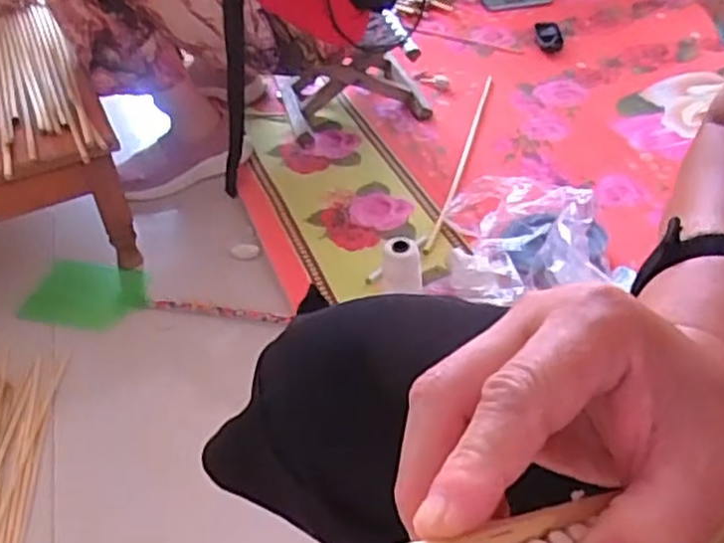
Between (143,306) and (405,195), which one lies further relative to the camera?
(405,195)

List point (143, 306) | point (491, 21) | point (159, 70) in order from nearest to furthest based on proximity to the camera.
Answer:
point (143, 306)
point (159, 70)
point (491, 21)

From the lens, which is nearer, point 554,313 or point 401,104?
point 554,313

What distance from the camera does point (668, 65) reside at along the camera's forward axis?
4.950 feet

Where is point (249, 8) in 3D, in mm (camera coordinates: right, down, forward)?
(-175, -408, 1131)

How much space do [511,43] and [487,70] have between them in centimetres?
13.6

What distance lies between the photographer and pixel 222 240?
128.7cm

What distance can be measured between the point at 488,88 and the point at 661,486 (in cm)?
140.1

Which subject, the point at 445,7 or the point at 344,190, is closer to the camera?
the point at 344,190

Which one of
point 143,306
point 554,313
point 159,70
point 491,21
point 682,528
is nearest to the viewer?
point 682,528

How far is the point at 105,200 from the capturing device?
1053 mm

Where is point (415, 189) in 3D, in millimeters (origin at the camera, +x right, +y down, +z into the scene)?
(93, -143, 1275)

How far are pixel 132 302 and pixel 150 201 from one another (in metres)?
0.254

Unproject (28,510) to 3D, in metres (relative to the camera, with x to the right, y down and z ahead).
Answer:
(-0.384, 0.275, 0.838)

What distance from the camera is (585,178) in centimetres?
123.4

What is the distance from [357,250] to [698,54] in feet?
3.065

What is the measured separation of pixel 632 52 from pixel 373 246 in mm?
825

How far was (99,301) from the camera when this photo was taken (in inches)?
43.27

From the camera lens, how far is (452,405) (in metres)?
0.201

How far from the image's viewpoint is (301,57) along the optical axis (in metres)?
1.200

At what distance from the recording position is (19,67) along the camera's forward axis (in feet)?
3.717

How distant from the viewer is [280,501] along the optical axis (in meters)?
0.364

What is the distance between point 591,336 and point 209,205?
116.0cm
